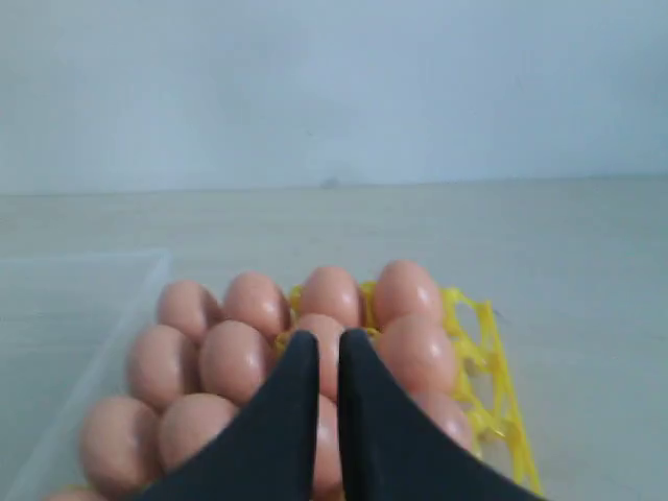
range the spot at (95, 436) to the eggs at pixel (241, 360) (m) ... 0.078
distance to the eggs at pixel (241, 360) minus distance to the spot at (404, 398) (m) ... 0.197
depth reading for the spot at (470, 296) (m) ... 0.401
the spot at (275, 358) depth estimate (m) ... 0.304
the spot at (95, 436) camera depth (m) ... 0.252
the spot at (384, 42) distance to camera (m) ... 0.492
